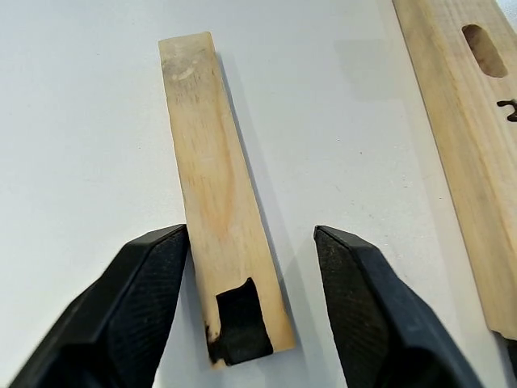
**how wide the board seen at x=246, y=321 is? I need it in cm. Format: JSON**
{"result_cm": 2.7}

